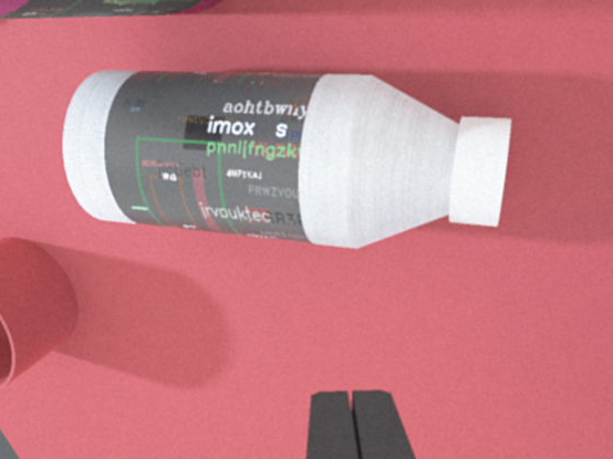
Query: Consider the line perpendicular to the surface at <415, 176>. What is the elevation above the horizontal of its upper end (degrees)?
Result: 63
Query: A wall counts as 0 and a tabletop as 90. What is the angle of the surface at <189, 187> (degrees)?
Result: 81
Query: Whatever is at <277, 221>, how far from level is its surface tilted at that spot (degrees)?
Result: 32
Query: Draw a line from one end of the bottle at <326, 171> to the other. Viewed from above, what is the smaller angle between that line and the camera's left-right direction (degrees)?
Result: 0
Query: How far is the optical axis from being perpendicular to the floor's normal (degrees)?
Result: 64
